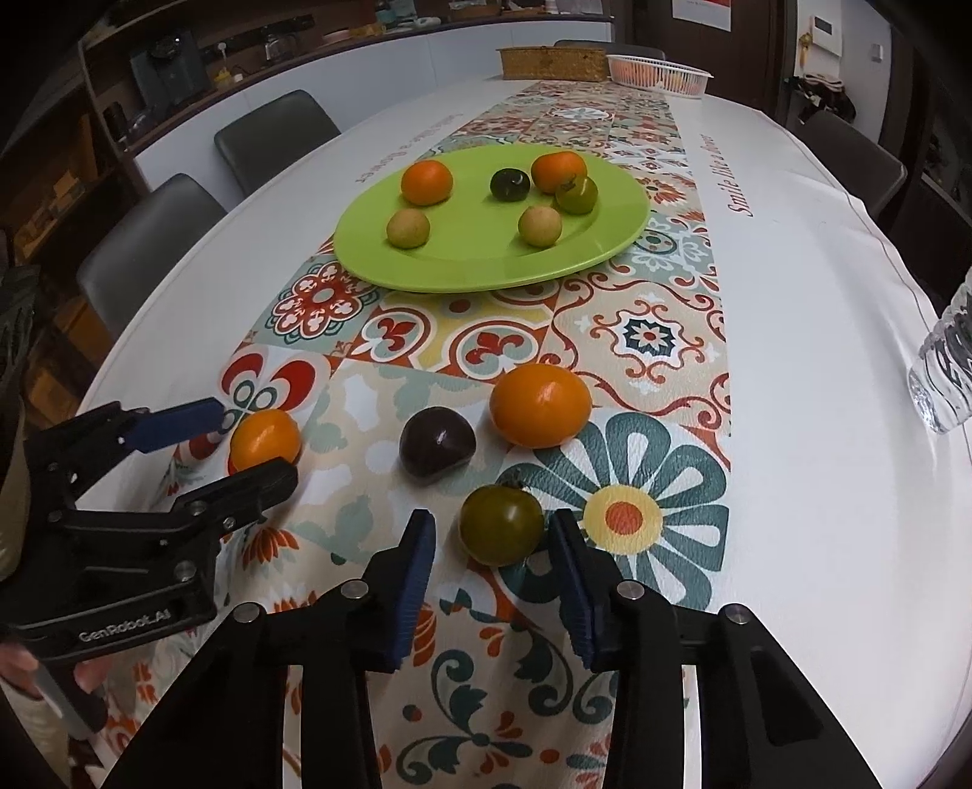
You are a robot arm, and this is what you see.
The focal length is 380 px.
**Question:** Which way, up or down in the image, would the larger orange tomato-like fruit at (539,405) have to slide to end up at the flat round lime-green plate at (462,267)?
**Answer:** up

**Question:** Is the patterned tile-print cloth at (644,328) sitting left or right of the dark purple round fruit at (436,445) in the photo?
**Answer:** right

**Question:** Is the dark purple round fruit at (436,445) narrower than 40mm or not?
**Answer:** yes

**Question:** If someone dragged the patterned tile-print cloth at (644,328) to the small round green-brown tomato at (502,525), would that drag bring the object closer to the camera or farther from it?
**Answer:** closer

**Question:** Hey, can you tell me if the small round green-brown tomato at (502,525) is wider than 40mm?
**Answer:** no

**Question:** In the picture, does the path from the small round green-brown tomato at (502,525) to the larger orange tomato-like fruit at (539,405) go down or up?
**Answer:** up

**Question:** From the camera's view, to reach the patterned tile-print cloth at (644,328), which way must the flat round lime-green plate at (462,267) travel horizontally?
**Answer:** right

